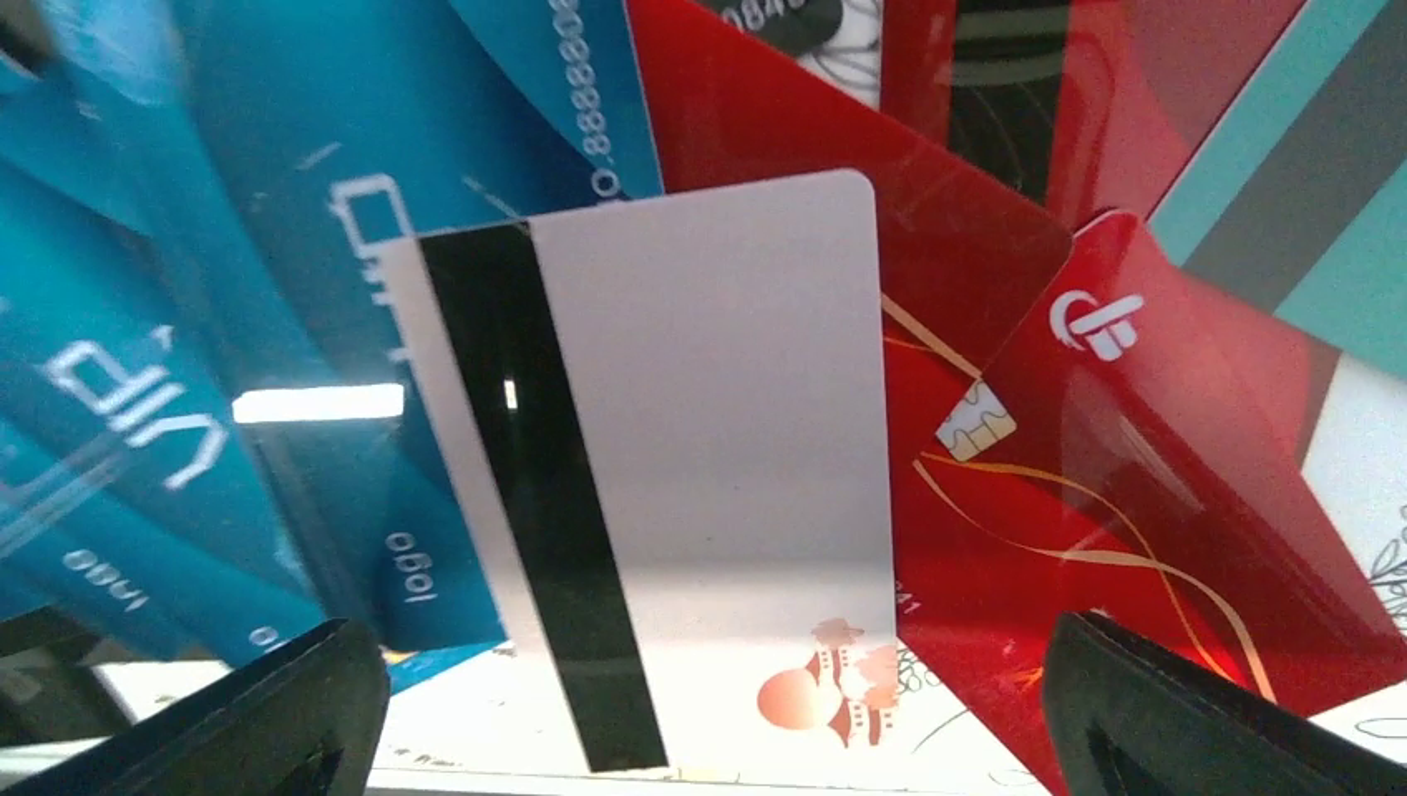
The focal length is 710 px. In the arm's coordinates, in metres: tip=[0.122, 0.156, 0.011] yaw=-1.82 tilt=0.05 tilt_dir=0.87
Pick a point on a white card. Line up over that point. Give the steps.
White card: at (697, 450)
Going straight down, the gripper lands at: (723, 623)
Error right in the image ≈ -0.003 m
Error up in the image ≈ 0.028 m
Image right, in the arm's axes = (cos(yaw), sin(yaw)) = (cos(-1.82), sin(-1.82)) = (-0.247, -0.969)
Image up, in the arm's axes = (-sin(yaw), cos(yaw)) = (0.969, -0.247)
Move = error right × image right + error up × image up = -0.003 × (-0.247, -0.969) + 0.028 × (0.969, -0.247) = (0.028, -0.004) m
Target = tip + move = (0.122, 0.156) + (0.028, -0.004) = (0.150, 0.152) m
Distance to move = √(0.028² + (-0.004)²) = 0.028 m
Lined up already (within 0.02 m)? 0.028 ≥ 0.02, so no
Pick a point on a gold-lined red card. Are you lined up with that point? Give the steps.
Gold-lined red card: at (1080, 499)
Going straight down, the gripper lands at: (723, 623)
Error right in the image ≈ 0.046 m
Error up in the image ≈ 0.020 m
Image right, in the arm's axes = (cos(yaw), sin(yaw)) = (cos(-1.82), sin(-1.82)) = (-0.247, -0.969)
Image up, in the arm's axes = (-sin(yaw), cos(yaw)) = (0.969, -0.247)
Move = error right × image right + error up × image up = 0.046 × (-0.247, -0.969) + 0.020 × (0.969, -0.247) = (0.008, -0.050) m
Target = tip + move = (0.122, 0.156) + (0.008, -0.050) = (0.130, 0.106) m
Distance to move = √(0.008² + (-0.050)²) = 0.051 m
Lined up (within 0.02 m)? 0.051 ≥ 0.02, so no
